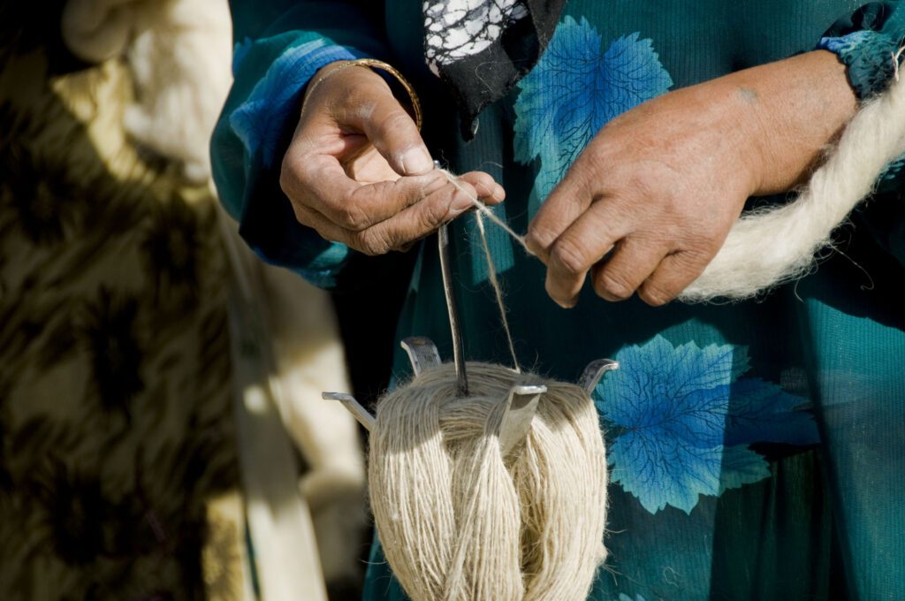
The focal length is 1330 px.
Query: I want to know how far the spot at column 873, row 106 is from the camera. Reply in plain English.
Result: The spot at column 873, row 106 sits about 59.3 centimeters away.
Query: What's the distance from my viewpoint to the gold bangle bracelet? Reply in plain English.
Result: It's about 71.9 centimeters away.
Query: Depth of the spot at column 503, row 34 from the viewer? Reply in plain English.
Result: The spot at column 503, row 34 sits about 65.4 centimeters away.
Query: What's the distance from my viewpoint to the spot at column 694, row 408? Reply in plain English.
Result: Maybe 68.1 centimeters.
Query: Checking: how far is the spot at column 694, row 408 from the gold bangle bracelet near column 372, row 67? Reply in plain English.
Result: Approximately 25.0 centimeters.
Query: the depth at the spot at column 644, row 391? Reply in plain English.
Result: I'd estimate 68.7 centimeters.
